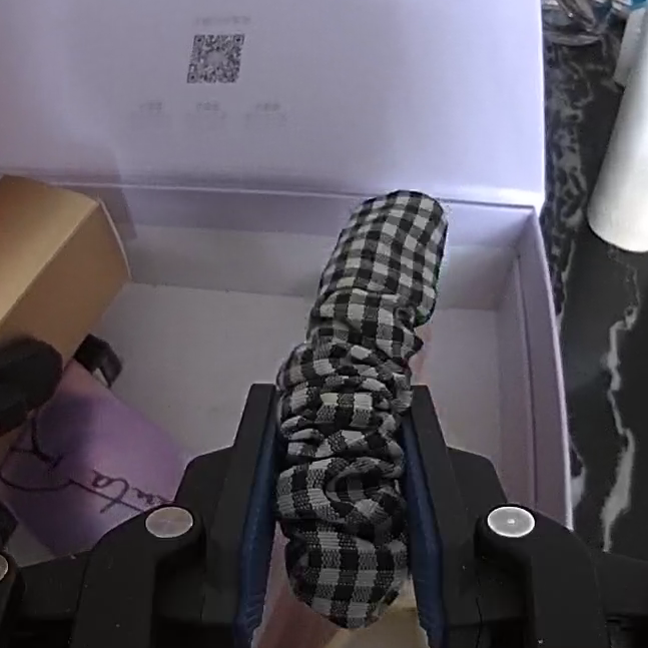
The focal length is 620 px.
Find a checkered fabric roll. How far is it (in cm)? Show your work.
Position in the image: (362, 359)
Edges: (276, 401), (407, 413)
Size in pixels = sqrt((407 - 276)^2 + (413 - 401)^2) = 132 px
True size ≈ 2.4 cm
Distance = focal length * true size / size in pixels = 620 * 2.4 / 132 = 11.3 cm
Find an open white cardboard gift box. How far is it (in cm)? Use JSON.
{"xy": [536, 349], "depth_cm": 16.9}
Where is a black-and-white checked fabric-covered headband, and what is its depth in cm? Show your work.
Position in the image: (353, 418)
Edges: (274, 404), (407, 412)
Size in pixels = sqrt((407 - 274)^2 + (412 - 404)^2) = 133 px
True size ≈ 2.4 cm
Distance = focal length * true size / size in pixels = 620 * 2.4 / 133 = 11.2 cm
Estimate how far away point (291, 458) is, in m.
0.101
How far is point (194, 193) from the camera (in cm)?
20.1
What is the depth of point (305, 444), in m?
0.101
